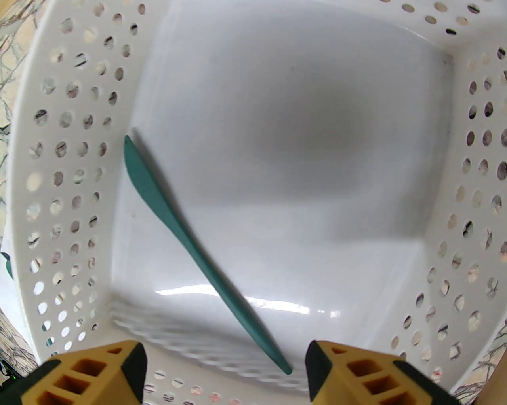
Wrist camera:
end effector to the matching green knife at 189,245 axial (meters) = 0.068
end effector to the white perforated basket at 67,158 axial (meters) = 0.050
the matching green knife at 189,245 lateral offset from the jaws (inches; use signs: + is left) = 1.0
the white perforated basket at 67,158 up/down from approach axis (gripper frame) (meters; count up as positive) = 0.055
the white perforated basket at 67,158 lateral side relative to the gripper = left
